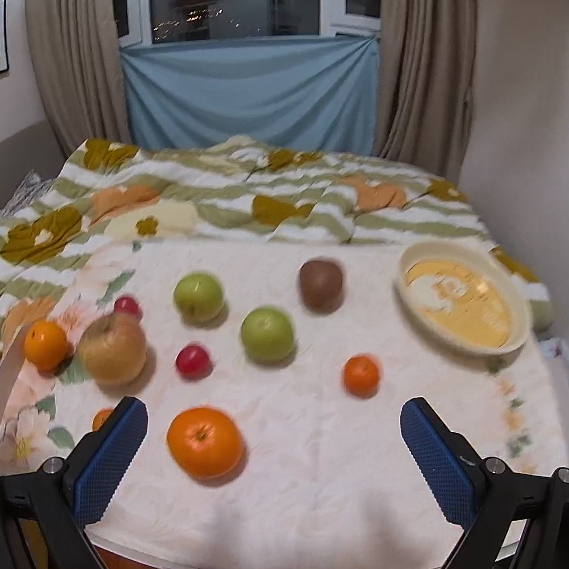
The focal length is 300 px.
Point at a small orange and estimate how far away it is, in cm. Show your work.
Position in the image: (362, 374)
Endpoints: (361, 354), (361, 398)
Size in the image = 398 − 354 = 44 px
Physical size ≈ 3.9 cm
Distance = focal length × physical size ÷ size in the image = 300 × 3.9 ÷ 44 = 26.6 cm
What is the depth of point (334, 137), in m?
1.347
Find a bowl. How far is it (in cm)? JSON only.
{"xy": [465, 300], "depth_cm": 33.2}
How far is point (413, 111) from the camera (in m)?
1.023
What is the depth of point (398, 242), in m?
0.740
